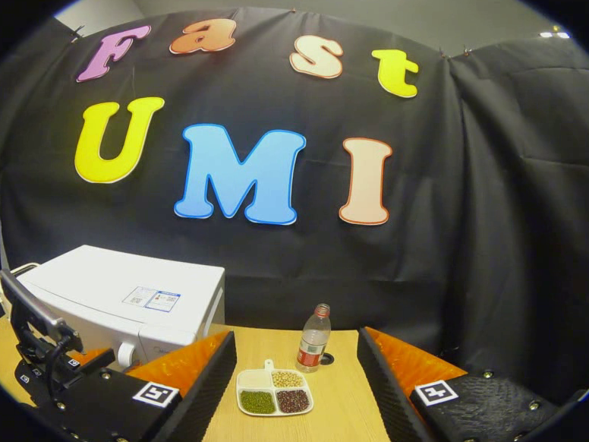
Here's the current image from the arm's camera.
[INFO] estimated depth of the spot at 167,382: 0.073 m.
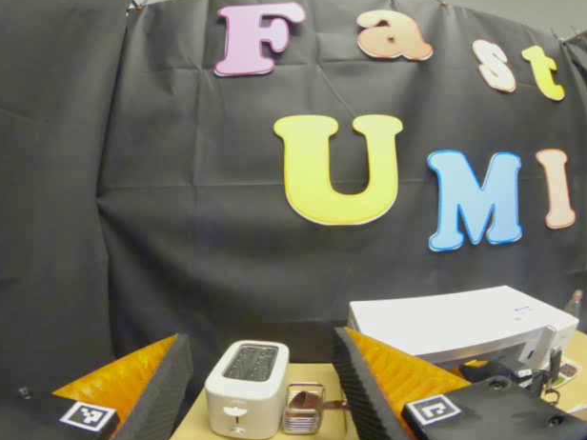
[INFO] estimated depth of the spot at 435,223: 0.788 m.
